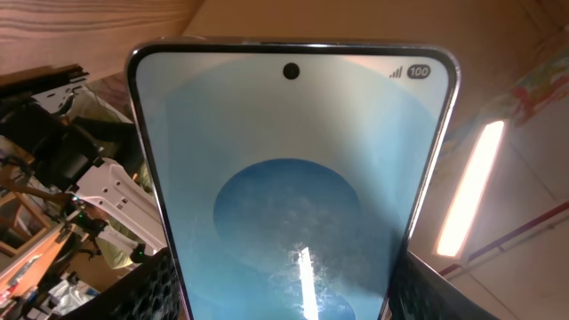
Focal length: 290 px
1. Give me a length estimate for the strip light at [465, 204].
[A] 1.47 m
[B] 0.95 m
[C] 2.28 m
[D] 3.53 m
[B] 0.95 m
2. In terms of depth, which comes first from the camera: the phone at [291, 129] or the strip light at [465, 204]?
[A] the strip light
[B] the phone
[B] the phone
